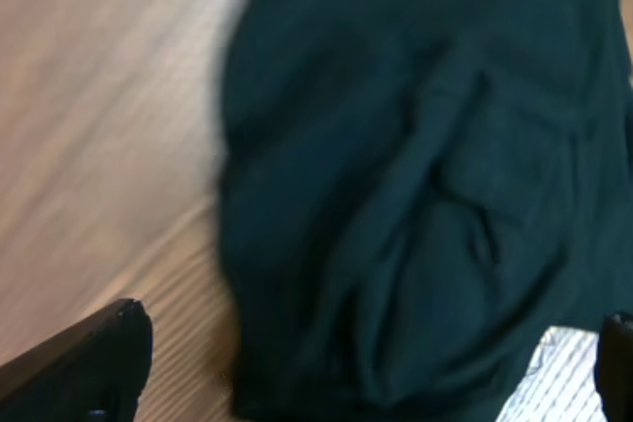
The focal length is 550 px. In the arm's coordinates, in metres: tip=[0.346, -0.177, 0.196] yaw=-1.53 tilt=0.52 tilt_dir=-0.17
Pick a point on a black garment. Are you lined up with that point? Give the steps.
Black garment: pixel (446, 218)
Spot straight below the gripper: (334, 225)
Gap right in the image ≈ 0.055 m
Gap up in the image ≈ 0.003 m
Image right, in the arm's axes = (cos(yaw), sin(yaw)) = (cos(-1.53), sin(-1.53)) = (0.041, -0.999)
Image up, in the arm's axes = (-sin(yaw), cos(yaw)) = (0.999, 0.041)
Move = gap right × image right + gap up × image up = 0.055 × (0.041, -0.999) + 0.003 × (0.999, 0.041) = (0.005, -0.055) m
New position = tip + move = (0.346, -0.177) + (0.005, -0.055) = (0.351, -0.232) m
Length of the move = √(0.005² + (-0.055)²) = 0.055 m
Lined up (within 0.02 m)? 0.055 ≥ 0.02, so no
